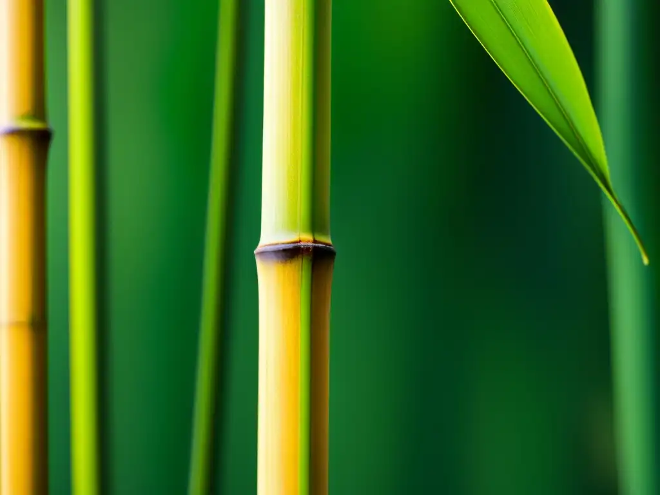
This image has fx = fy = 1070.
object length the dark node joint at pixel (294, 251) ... 1.0 inches
